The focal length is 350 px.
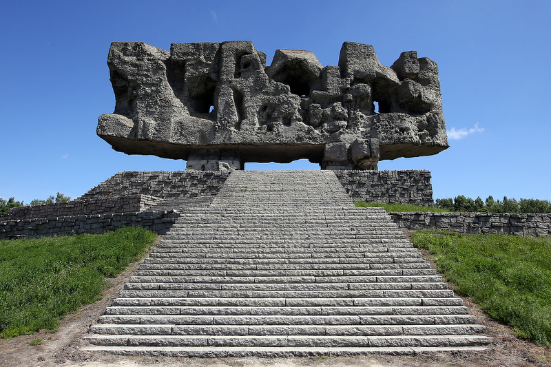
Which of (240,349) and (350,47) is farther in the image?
(350,47)

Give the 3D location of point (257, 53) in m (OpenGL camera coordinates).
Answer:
(-0.90, 6.44, -17.48)

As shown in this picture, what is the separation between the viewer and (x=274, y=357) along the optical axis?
480cm

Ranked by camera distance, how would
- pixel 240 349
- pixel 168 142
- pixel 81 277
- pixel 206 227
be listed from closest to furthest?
pixel 240 349
pixel 81 277
pixel 206 227
pixel 168 142

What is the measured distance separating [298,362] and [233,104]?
13.9 meters

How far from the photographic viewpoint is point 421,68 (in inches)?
714

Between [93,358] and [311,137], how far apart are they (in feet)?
44.2

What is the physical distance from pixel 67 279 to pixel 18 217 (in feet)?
31.4

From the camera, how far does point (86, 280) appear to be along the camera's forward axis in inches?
274

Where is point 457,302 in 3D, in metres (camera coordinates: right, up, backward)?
(3.08, -2.02, -5.98)

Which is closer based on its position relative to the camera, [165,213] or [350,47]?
[165,213]

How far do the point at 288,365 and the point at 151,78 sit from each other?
51.9 ft

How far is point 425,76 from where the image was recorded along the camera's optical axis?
17.9 meters

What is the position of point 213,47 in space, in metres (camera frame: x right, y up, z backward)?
(-3.09, 6.73, -17.55)

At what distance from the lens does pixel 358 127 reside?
17.0 m

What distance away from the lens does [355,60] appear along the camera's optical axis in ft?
57.6

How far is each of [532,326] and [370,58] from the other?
49.3ft

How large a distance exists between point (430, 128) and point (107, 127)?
50.6 ft

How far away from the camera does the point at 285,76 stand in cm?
1802

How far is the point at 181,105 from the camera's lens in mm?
17141

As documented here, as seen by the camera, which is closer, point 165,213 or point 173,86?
point 165,213

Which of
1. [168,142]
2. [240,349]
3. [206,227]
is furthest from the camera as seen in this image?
[168,142]

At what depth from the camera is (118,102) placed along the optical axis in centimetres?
1783
